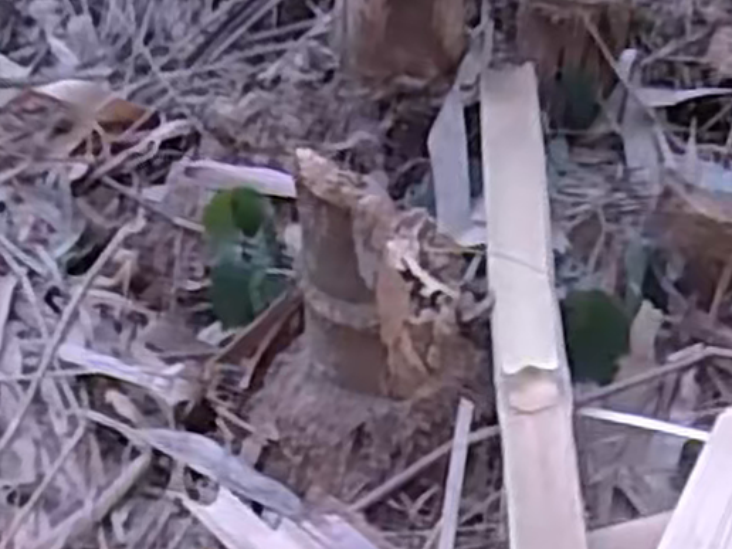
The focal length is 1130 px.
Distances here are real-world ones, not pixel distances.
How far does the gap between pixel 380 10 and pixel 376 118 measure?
0.10 m

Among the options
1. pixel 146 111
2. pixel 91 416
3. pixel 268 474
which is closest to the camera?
pixel 268 474

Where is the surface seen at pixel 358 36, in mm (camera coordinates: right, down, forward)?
(-7, -220, 1041)

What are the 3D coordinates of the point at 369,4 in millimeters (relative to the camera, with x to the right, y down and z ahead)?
(4, -242, 1011)

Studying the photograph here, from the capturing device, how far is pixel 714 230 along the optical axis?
84.7 cm

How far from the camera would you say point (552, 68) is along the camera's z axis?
42.57 inches

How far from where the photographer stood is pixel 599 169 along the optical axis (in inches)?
41.92

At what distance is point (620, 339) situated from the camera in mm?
875

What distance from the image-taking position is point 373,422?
843 mm

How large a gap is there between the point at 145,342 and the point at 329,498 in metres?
0.31

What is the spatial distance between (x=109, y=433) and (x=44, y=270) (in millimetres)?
232

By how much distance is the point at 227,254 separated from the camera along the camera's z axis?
3.379 feet

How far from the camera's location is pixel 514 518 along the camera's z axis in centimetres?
74.0

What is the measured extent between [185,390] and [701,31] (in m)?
0.60

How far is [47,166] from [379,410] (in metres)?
0.60

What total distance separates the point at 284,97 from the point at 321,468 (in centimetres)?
42.3

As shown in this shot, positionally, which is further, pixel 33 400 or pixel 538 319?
pixel 33 400

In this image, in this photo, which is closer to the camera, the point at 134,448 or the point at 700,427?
the point at 700,427

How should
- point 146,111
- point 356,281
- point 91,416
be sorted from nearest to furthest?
1. point 356,281
2. point 91,416
3. point 146,111

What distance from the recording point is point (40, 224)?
1.20m

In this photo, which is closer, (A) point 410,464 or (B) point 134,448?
(A) point 410,464

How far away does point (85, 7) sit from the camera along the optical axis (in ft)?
4.94

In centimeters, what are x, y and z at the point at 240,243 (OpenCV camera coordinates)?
(-11.3, -2.8, 102.2)
